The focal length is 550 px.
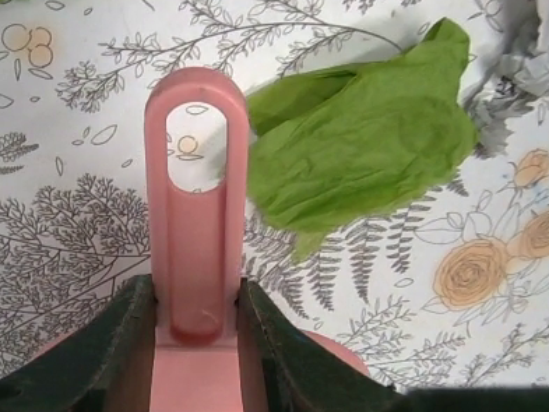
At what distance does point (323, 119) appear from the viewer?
0.205m

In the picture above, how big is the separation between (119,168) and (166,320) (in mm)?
83

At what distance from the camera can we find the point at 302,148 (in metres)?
0.211

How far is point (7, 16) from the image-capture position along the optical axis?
0.175 metres

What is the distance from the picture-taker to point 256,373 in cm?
9.1

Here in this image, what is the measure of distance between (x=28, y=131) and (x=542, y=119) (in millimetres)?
218

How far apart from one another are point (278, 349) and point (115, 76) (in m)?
0.136

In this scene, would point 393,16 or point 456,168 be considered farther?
point 456,168

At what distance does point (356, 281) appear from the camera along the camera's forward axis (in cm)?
26.5

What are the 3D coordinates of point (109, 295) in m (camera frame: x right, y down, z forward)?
(-0.071, 0.038, 0.228)

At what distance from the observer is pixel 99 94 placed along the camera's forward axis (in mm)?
195

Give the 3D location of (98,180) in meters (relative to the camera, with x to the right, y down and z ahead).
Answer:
(-0.068, -0.010, 0.207)

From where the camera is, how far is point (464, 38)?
205 millimetres

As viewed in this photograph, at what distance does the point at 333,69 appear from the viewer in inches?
8.47

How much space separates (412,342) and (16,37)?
234 millimetres

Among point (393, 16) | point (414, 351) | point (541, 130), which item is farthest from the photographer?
point (414, 351)

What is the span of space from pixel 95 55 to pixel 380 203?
124 millimetres

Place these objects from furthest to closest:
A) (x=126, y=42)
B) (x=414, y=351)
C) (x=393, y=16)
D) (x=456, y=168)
(x=414, y=351)
(x=456, y=168)
(x=393, y=16)
(x=126, y=42)

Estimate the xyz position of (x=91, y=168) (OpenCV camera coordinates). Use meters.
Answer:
(-0.070, -0.015, 0.204)

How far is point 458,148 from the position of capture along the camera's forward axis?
238 millimetres

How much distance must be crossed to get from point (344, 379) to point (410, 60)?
144 mm

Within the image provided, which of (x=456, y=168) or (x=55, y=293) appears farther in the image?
(x=456, y=168)

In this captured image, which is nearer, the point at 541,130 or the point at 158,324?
the point at 158,324
